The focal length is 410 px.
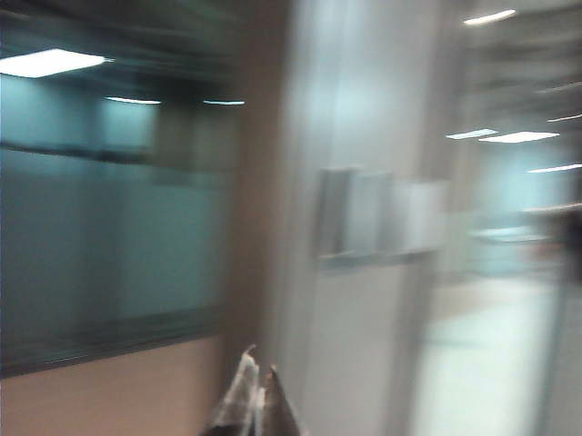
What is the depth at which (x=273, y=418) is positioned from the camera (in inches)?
3.13

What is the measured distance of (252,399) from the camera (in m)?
0.09

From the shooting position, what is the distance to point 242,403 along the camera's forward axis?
0.270 feet
